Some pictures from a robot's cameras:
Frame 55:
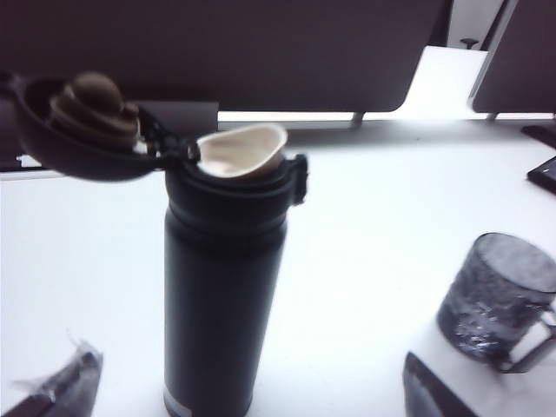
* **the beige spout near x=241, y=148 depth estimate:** 19.2 cm
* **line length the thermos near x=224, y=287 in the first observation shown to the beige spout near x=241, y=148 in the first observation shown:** 6.9 cm
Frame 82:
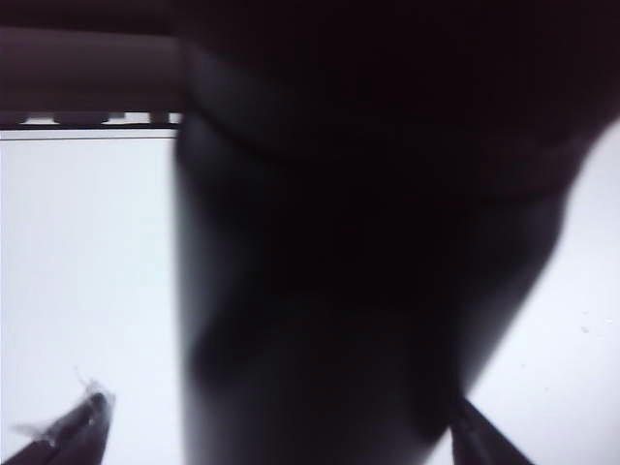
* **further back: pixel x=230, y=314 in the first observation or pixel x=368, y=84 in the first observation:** pixel x=368, y=84 in the first observation
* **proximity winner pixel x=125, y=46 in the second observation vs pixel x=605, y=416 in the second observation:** pixel x=605, y=416 in the second observation
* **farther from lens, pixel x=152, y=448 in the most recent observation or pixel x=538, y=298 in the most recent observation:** pixel x=538, y=298 in the most recent observation
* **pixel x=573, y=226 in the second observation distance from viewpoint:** 39.7 cm
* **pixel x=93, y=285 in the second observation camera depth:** 25.4 cm
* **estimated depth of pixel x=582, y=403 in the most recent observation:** 24.4 cm
